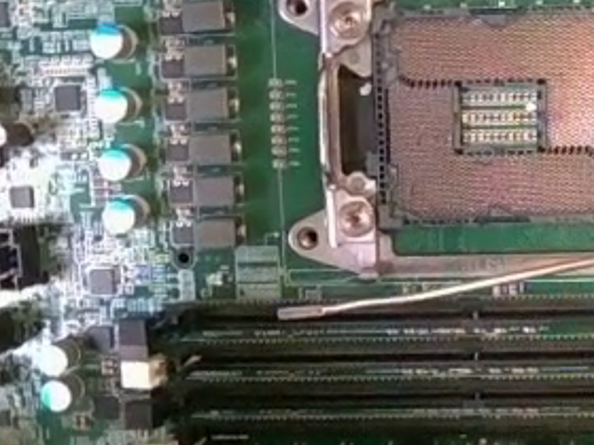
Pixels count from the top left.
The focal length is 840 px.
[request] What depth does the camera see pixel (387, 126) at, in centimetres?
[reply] Its depth is about 20.0cm.
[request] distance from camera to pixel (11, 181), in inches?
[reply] Looks like 8.7in.
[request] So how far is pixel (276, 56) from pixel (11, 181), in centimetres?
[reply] The distance is about 7.5cm.
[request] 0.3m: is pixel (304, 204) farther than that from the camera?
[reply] No
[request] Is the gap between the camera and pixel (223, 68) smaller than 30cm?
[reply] Yes
